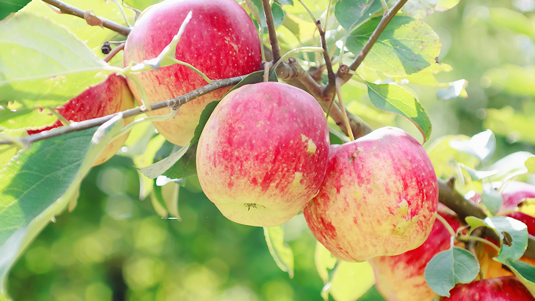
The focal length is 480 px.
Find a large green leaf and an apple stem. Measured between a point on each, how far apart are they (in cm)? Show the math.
Large green leaf: pixel (398, 46), depth ≈ 29.7 cm
Apple stem: pixel (343, 109), depth ≈ 28.4 cm
Difference in the image plane ≈ 5.4 cm
Depth difference = 29.7 - 28.4 = 1.3 cm
Straight-line distance = √(difference in the image plane² + depth difference²) = √(5.4² + 1.3²) = 5.6 cm
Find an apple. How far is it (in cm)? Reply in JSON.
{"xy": [264, 153], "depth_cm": 23.0}
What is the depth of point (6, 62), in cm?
18.9
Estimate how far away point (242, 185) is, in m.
0.234
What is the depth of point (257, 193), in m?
0.236
